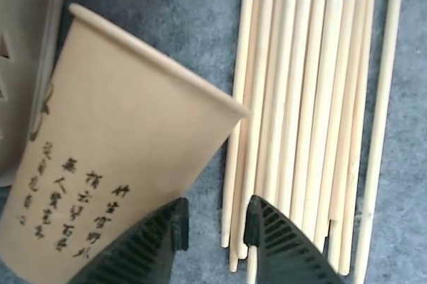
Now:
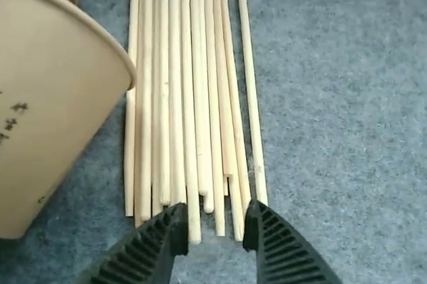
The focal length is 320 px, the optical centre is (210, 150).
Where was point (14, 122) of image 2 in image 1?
[116, 205]
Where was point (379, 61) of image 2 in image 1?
out of view
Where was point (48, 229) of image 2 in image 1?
hidden
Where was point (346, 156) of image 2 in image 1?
out of view
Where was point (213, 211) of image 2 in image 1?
hidden
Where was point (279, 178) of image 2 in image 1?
[385, 220]
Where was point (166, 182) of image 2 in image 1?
hidden
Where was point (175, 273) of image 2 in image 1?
out of view
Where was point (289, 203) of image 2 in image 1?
[389, 249]
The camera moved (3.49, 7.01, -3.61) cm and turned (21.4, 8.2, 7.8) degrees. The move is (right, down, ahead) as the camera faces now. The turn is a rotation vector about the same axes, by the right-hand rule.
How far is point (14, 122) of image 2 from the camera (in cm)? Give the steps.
In image 1: (116, 205)
Lens distortion: small
Corrected for the turn = (116, 205) rotated by (-21.4, -8.2, -7.8) degrees = (62, 371)
Parallax in y = 371 - 122 = 249 px
Pixels from centre = 371 - 150 = 221 px
Depth = (focal length · move down - pixels from centre · move ahead) / parallax = (320 · 7.01 - 221 · (-3.61)) / 249 = (2243.2 - (-797.81)) / 249 = 3041.01 / 249 = 12.2 cm
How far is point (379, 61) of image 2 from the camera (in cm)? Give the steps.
In image 1: out of view, so can't triangulate
Estimated depth ≈ 23.7 cm
